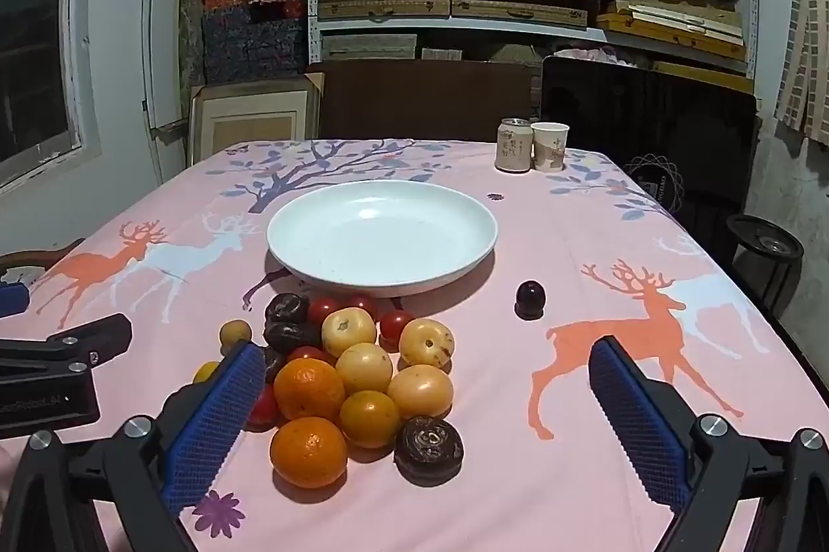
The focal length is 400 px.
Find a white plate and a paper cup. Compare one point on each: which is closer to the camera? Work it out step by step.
White plate: at (377, 238), depth ~ 47.7 cm
Paper cup: at (548, 134), depth ~ 69.2 cm
Depths: 47.7 < 69.2
Closer to the camera: white plate
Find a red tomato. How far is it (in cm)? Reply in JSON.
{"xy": [322, 306], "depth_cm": 32.8}
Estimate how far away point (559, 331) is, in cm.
33.8
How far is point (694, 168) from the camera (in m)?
1.397
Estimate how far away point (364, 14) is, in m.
1.424
